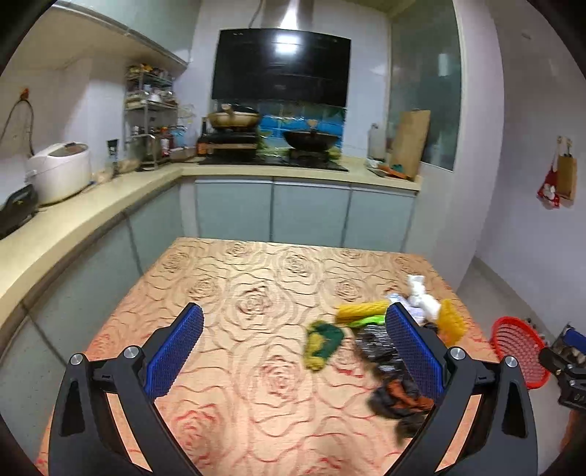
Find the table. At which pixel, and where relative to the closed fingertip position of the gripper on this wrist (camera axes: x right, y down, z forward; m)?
(227,278), offset (-0.121, 0.030, 0.277)

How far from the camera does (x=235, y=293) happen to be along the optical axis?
373 mm

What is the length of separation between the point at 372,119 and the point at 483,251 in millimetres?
1815

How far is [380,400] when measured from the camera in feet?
0.670

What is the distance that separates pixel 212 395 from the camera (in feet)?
0.667

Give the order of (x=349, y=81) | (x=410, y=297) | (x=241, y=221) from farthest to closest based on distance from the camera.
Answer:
1. (x=349, y=81)
2. (x=241, y=221)
3. (x=410, y=297)

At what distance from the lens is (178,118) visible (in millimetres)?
1213

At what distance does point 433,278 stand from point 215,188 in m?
0.915

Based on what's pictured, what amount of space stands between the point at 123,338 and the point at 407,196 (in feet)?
4.033

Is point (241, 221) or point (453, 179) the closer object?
point (453, 179)

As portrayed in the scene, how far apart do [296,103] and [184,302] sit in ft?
4.619

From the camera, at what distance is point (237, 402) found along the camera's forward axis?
0.661 ft

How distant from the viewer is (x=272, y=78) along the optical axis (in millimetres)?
1103

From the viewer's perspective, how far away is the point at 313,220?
1076 mm

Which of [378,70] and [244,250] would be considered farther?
[378,70]

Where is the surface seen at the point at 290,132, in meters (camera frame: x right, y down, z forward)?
(-0.012, -0.572, 1.070)

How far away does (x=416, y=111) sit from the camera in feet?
3.224

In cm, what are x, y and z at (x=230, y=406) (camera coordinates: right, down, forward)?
(-6.8, 17.9, 19.5)
